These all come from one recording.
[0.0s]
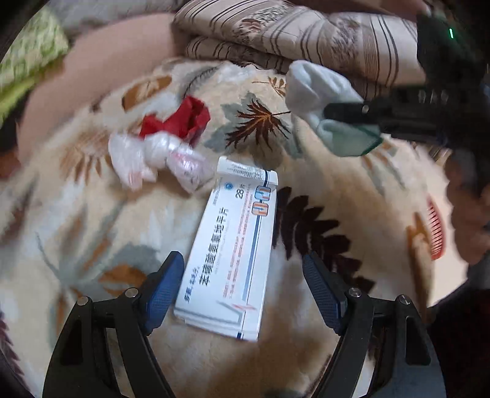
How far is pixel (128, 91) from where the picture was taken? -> About 11.2 in
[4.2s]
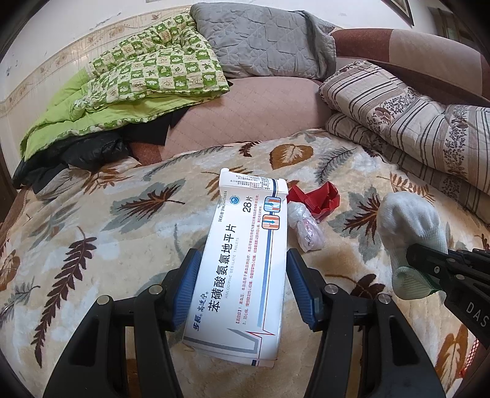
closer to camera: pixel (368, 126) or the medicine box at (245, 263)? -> The medicine box at (245, 263)
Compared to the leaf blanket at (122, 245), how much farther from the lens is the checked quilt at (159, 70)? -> About 6.3 in
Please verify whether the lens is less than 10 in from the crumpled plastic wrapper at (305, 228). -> Yes
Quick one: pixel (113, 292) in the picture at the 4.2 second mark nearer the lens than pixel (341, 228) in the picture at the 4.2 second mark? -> Yes
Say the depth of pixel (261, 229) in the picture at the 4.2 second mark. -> About 4.6 in
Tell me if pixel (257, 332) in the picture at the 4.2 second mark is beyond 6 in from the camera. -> No
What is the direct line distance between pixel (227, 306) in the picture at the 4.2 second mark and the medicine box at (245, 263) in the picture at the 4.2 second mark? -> About 1.1 in
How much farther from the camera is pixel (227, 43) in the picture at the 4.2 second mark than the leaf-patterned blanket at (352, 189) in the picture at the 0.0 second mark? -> 11.0 in
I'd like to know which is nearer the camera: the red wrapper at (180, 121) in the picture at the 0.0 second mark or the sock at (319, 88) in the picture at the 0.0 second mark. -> The sock
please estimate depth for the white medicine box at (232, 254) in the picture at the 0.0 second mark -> About 4.9 in
